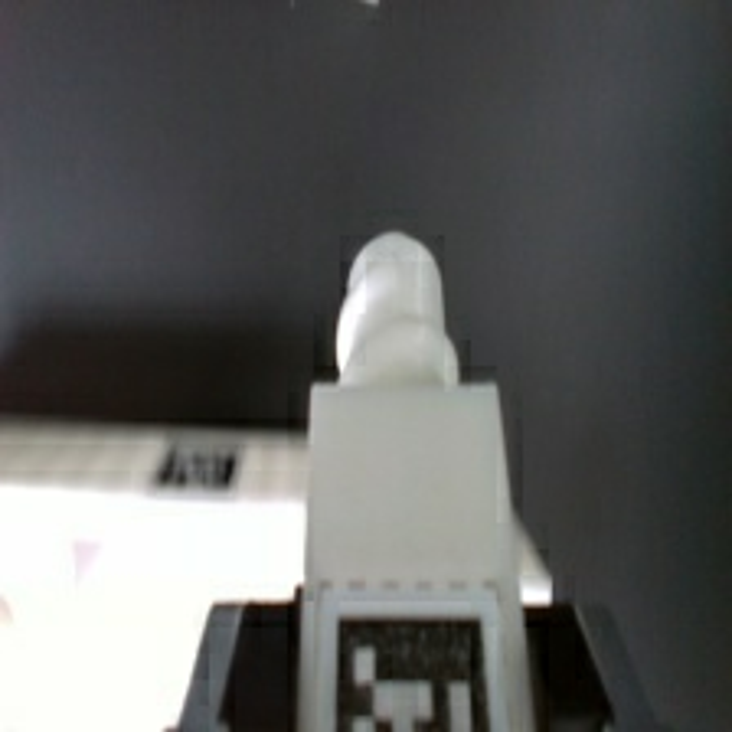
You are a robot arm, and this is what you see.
<question>what depth is point 70,419 at</question>
<answer>~16.3 centimetres</answer>
<question>Need depth of point 200,106 from the camera.</question>
<answer>~15.6 centimetres</answer>
<question>What's the distance between point 165,220 and point 380,135?</question>
<answer>~6.8 centimetres</answer>
